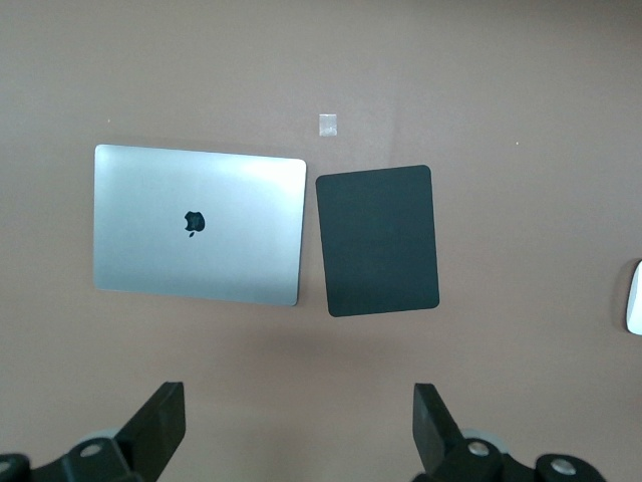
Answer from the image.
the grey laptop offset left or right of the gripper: Left by 17.0 cm.
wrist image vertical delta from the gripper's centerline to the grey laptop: Up by 5.6 cm.
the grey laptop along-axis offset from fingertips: 39.9 cm.
